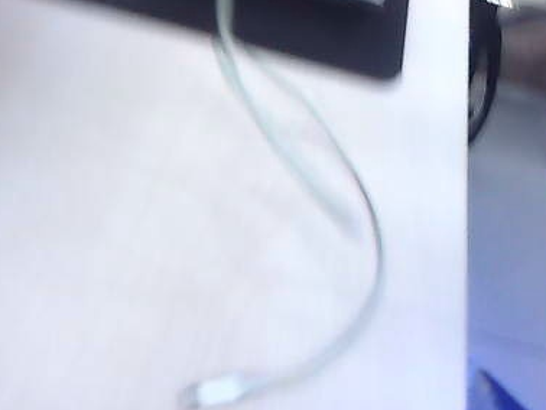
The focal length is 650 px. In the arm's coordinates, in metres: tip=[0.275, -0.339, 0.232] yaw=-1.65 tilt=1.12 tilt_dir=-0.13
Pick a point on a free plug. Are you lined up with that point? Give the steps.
Free plug: at (213, 396)
Where the gripper would land, going straight down: below the picture
Gap right in the picture ≈ 0.004 m
Gap up in the picture ≈ 0.044 m
Picture right, in the arm's axes = (cos(yaw), sin(yaw)) = (cos(-1.65), sin(-1.65)) = (-0.079, -0.997)
Picture up, in the arm's axes = (-sin(yaw), cos(yaw)) = (0.997, -0.079)
Move = gap right · picture right + gap up · picture up = 0.004 · (-0.079, -0.997) + 0.044 · (0.997, -0.079) = (0.044, -0.007) m
Target = tip + move = (0.275, -0.339) + (0.044, -0.007) = (0.319, -0.346) m
Distance to move = √(0.044² + (-0.007)²) = 0.045 m
Lined up (within 0.02 m)? 0.045 ≥ 0.02, so no
